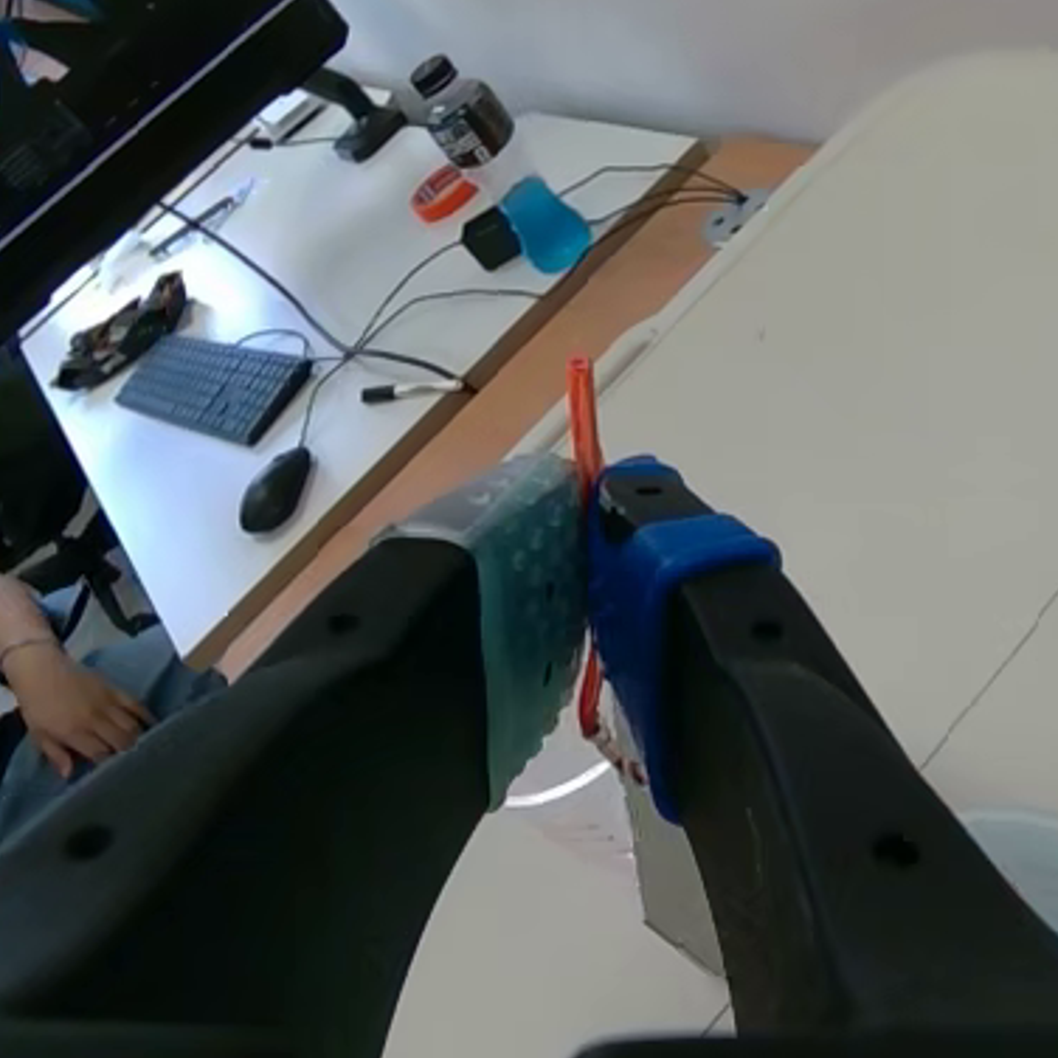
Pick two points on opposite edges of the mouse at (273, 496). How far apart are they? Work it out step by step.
True size ~ 9.3 cm
Edges: (241, 529), (311, 459)
Size in pixels = sqrt((311 - 241)**2 + (529 - 459)**2) = 99 px
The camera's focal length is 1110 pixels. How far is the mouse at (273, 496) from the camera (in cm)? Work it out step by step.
Distance = focal length * true size / size in pixels = 1110 * 9.3 / 99 = 104.3 cm
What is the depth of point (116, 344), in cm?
152.3
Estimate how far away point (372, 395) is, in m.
1.11
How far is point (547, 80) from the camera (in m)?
1.32
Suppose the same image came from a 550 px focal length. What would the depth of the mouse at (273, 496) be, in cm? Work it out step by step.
Distance = focal length * true size / size in pixels = 550 * 9.3 / 99 = 51.7 cm
